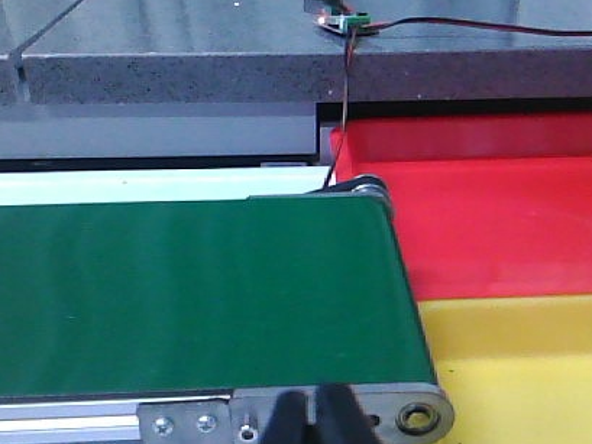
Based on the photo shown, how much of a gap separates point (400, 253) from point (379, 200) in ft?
0.17

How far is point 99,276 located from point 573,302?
0.776 feet

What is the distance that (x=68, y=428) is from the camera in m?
0.26

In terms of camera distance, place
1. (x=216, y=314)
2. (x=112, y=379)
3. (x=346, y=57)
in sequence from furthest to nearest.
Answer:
(x=346, y=57)
(x=216, y=314)
(x=112, y=379)

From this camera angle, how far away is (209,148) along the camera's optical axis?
59.6 centimetres

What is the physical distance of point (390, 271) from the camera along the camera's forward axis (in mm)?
325

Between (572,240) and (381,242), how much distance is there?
0.19 metres

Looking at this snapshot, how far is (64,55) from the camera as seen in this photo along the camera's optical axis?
1.763 feet

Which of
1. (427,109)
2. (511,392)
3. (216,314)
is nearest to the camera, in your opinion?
(216,314)

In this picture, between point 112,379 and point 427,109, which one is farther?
point 427,109

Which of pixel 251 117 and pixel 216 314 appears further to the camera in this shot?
pixel 251 117

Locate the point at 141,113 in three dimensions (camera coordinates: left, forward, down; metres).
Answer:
(0.123, 0.573, -0.086)

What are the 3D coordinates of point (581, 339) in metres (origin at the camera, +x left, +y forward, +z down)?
(-0.149, 0.369, 0.061)

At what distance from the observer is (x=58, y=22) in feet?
2.04

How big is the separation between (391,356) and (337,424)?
0.18 meters

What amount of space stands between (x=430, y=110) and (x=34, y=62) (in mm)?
306

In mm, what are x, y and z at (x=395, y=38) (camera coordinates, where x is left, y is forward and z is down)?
(-78, 566, -144)

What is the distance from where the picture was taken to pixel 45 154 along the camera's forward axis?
59.6 centimetres

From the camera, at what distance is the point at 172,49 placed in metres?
0.55

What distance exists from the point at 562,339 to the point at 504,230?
0.14 m

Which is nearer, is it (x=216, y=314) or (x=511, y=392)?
(x=216, y=314)

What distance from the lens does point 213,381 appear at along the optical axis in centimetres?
26.2

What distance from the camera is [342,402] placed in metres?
0.10
